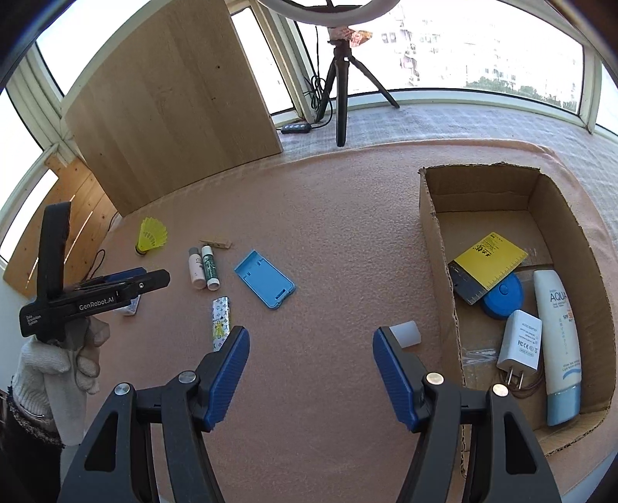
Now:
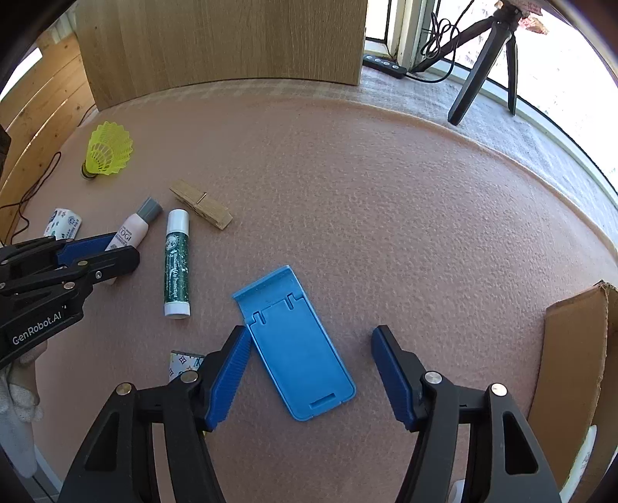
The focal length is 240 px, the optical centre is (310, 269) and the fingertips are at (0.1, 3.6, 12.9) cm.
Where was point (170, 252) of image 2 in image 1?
[206, 262]
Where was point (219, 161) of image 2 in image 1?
[219, 221]
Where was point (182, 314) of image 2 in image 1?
[215, 283]
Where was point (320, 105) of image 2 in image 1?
[263, 173]
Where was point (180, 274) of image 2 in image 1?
[212, 268]
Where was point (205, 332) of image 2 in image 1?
[228, 290]
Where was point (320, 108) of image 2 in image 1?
[263, 175]
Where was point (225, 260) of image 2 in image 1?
[233, 260]
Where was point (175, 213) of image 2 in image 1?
[204, 248]
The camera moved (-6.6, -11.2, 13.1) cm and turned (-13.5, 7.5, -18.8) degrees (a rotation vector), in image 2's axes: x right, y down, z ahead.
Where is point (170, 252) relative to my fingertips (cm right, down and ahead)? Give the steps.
In image 1: (206, 262)
Lens distortion: noticeable, but triangulation still works here
Corrected for the turn = (206, 262) rotated by (13.5, -7.5, 18.8) degrees = (178, 159)
Disparity in y = 159 − 252 = -93 px
Pixels from centre = 159 − 269 = -110 px
Depth = (focal length × move down − pixels from centre × move ahead) ÷ disparity = (240 × (-11.2) − (-110) × 13.1) ÷ (-93) = (-2688 − (-1441)) ÷ (-93) = -1247 ÷ (-93) = 13.4 cm
Right of the camera ≈ -8.9 cm
Down from the camera ≈ -1.1 cm
Offset = (right, down, depth) − fingertips = (-8.9, -1.1, 13.4) − (0.1, 3.6, 12.9) = (-9.0, -4.7, 0.5) cm
Between the fingers? no
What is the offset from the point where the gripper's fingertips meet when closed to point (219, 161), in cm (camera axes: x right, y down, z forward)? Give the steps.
In image 1: (219, 221)
Lens distortion: too large to triangulate
Depth by eye ≈ 16.9 cm
Right of the camera ≈ -7.3 cm
Down from the camera ≈ -8.7 cm
Offset = (right, down, depth) − fingertips = (-7.3, -8.7, 16.9) − (0.1, 3.6, 12.9) = (-7.4, -12.3, 4.0) cm
Between the fingers? no
